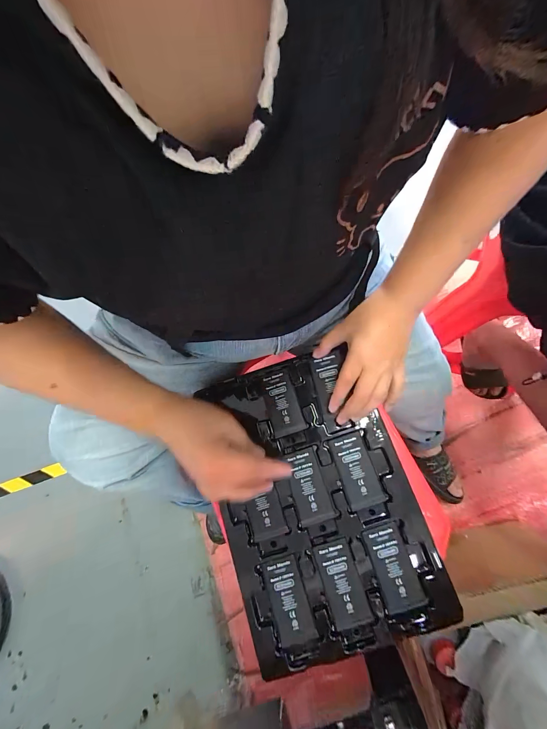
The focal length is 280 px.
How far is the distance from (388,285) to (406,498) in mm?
246

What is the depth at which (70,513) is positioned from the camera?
91.6 centimetres

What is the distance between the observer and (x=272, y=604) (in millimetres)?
322

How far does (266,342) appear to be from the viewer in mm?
320

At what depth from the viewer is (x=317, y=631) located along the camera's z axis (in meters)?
0.31

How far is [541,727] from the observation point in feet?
1.34

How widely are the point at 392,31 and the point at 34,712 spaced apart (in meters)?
1.50

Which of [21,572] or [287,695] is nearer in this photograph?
[287,695]

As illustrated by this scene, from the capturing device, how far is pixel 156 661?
0.80m

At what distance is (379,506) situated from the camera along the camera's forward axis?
333 millimetres

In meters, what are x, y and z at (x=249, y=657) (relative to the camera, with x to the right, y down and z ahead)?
(-0.063, 0.767, 0.745)

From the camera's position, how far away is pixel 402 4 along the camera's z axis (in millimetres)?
106

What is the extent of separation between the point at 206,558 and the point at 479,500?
2.587 feet

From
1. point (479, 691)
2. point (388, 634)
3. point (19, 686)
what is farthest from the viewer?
point (19, 686)

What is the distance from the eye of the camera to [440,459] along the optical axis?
2.427 ft

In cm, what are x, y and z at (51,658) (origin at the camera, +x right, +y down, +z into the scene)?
(-65.4, 86.5, 83.6)

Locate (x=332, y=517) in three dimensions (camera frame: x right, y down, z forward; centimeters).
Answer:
(7.0, 18.1, 33.7)

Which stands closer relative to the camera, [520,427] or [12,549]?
[520,427]

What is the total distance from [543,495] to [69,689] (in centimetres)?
142.0

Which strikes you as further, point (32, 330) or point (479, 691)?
point (479, 691)

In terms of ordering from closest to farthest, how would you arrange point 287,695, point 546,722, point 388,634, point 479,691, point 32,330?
point 32,330 → point 388,634 → point 546,722 → point 479,691 → point 287,695

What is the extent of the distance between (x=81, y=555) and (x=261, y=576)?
2.867 ft

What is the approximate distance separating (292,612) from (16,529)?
1062 mm
